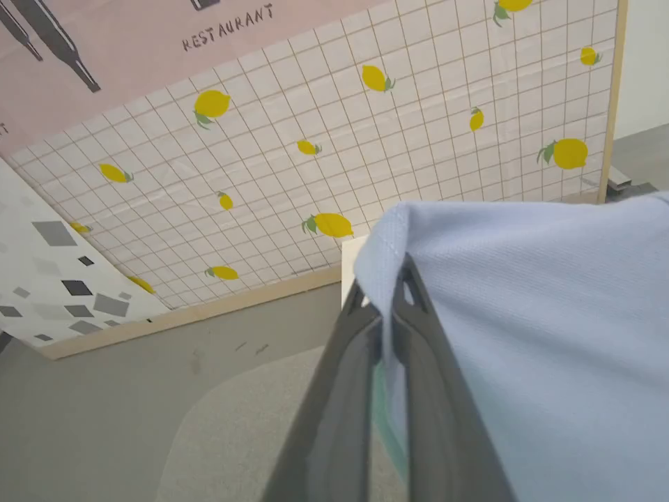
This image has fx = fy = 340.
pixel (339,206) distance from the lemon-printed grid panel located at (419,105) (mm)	299
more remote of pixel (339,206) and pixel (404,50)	pixel (339,206)
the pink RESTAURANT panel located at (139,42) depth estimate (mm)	615
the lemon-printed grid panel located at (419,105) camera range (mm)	676
